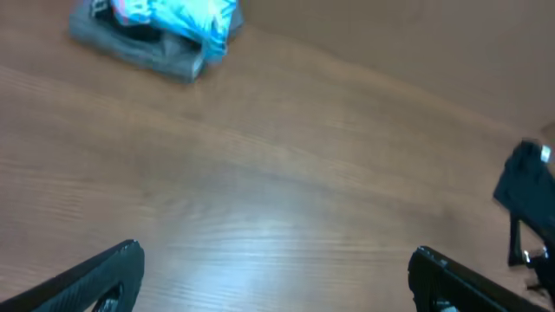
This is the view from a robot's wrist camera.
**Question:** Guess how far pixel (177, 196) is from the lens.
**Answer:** It's roughly 0.454 m from the lens.

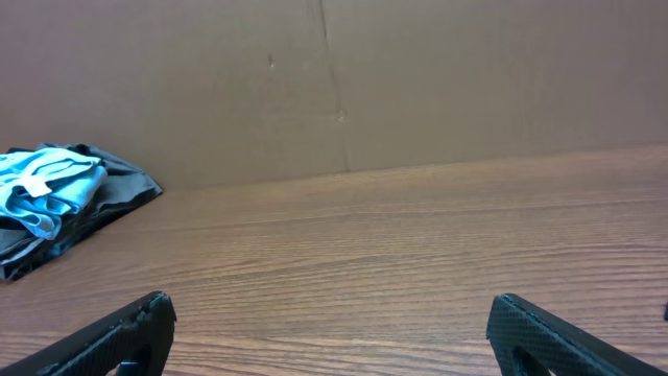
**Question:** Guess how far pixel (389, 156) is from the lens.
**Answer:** It's roughly 0.617 m from the lens.

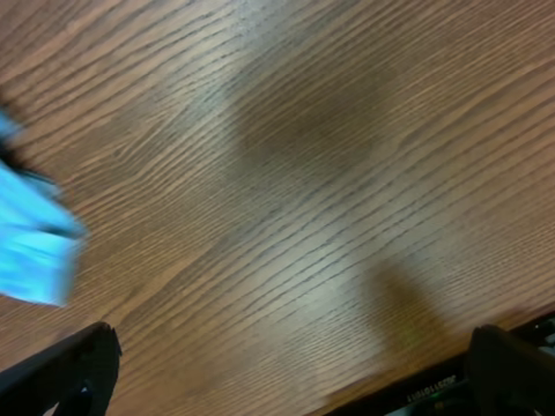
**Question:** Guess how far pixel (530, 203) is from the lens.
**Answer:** It's roughly 0.266 m from the lens.

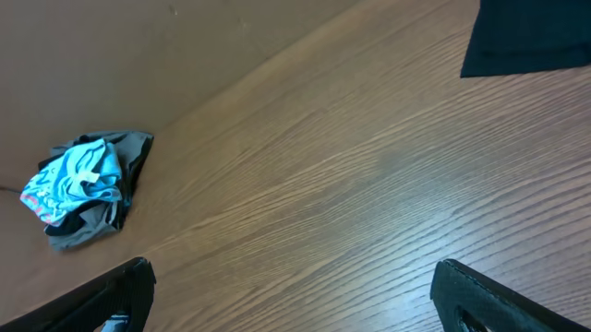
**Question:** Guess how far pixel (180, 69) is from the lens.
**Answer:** It's roughly 0.737 m from the lens.

